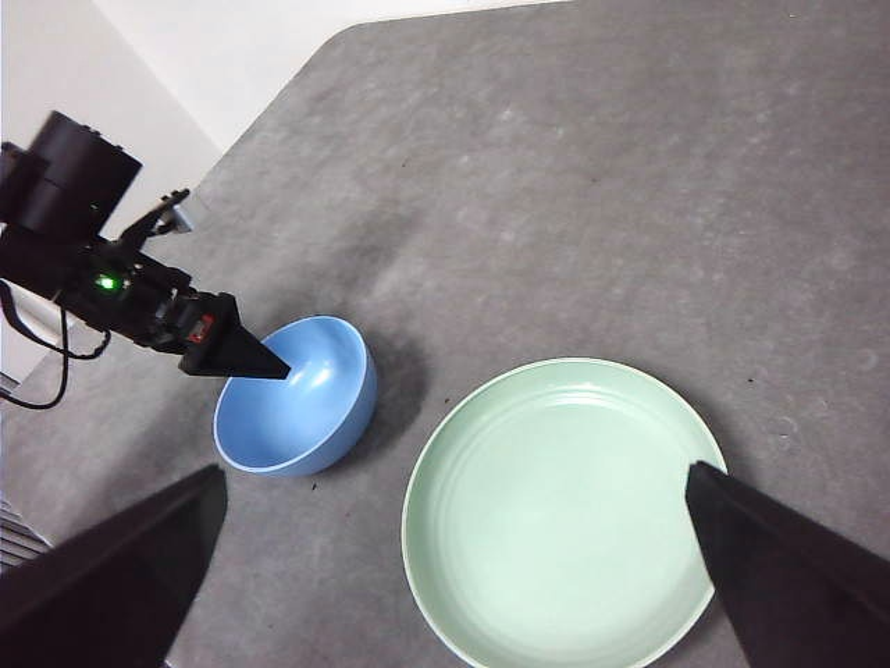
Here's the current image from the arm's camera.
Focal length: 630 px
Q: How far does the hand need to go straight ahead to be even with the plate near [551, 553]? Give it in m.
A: 0.197
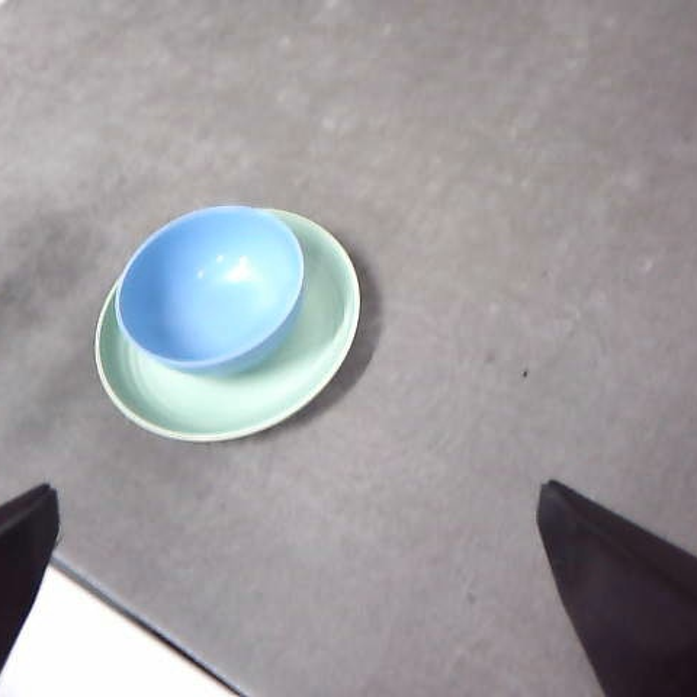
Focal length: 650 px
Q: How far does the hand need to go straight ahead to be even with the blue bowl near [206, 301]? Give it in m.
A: 0.372
